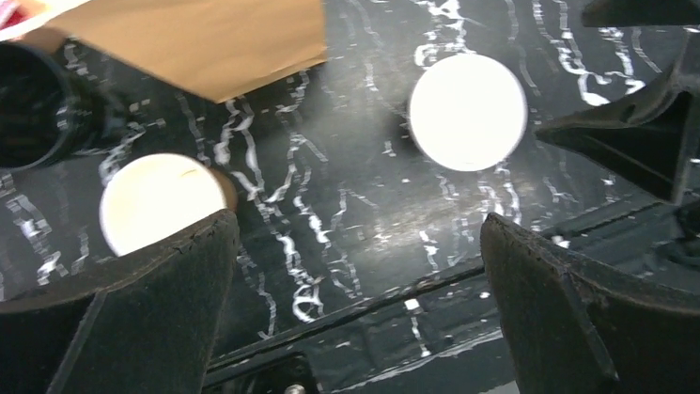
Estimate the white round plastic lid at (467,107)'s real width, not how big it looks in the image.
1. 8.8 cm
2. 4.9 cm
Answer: 1.
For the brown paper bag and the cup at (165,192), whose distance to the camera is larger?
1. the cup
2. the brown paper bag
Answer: 1.
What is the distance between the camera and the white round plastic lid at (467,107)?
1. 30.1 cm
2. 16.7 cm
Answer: 1.
